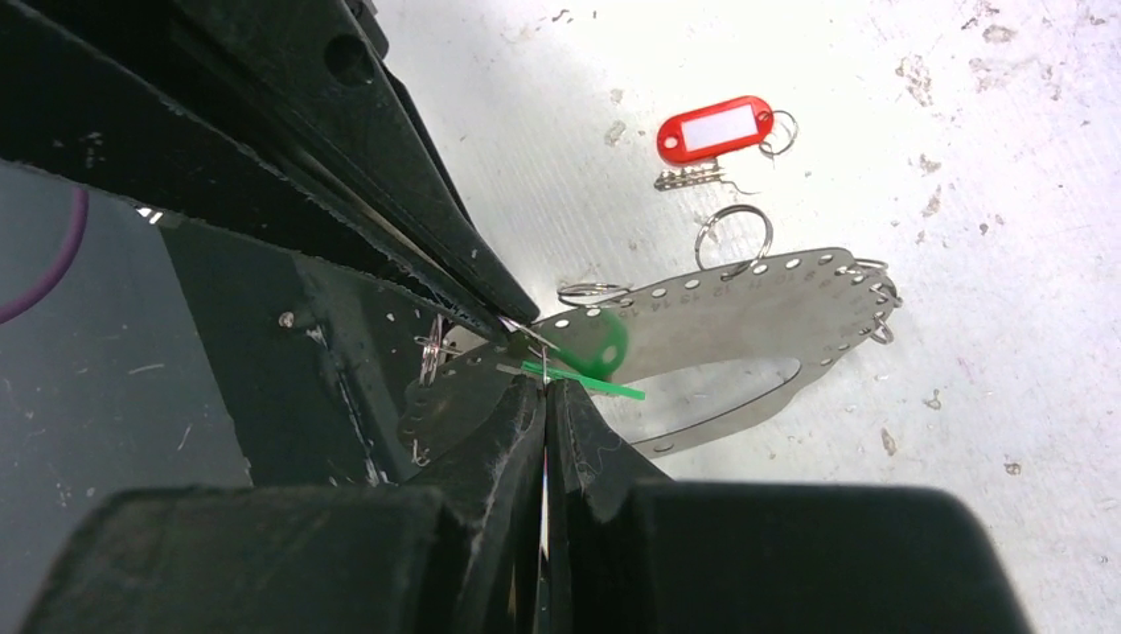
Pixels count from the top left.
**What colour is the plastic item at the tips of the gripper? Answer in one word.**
Green

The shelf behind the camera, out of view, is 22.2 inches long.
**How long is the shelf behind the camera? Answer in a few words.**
22.2 inches

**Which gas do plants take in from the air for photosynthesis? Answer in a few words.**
Carbon dioxide

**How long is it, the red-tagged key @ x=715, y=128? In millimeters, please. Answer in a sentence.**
The real-world length of the red-tagged key @ x=715, y=128 comes to approximately 50 mm.

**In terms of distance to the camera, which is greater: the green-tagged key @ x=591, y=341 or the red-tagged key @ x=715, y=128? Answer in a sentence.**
Between the green-tagged key @ x=591, y=341 and the red-tagged key @ x=715, y=128, the one lying at greater depth is the red-tagged key.

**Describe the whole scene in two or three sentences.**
Dark gripper fingers reach over a worn white surface, with a thin green plastic item at their tips. Beneath them is a shiny metal plate with numbered holes along its edge and several metal rings attached. A red tag with a white label and a small ring lies nearby.

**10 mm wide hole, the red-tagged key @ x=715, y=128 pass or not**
No

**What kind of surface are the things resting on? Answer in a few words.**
A scuffed white surface

